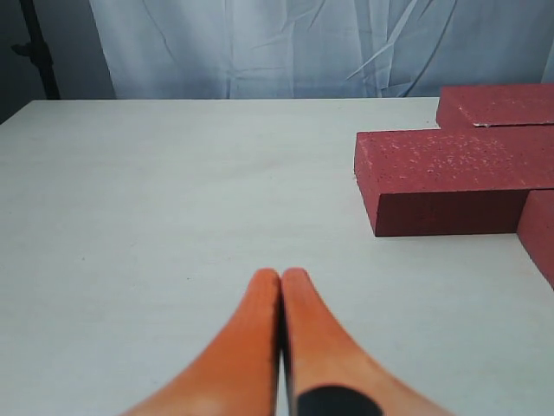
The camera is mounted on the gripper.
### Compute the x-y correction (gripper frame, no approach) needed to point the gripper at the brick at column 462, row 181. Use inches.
Right by 6.5 inches / down by 2.2 inches.

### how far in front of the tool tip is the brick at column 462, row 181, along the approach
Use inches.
10.2 inches.

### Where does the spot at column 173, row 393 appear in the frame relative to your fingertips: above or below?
Below.

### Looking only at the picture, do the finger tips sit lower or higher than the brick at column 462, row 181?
Lower.

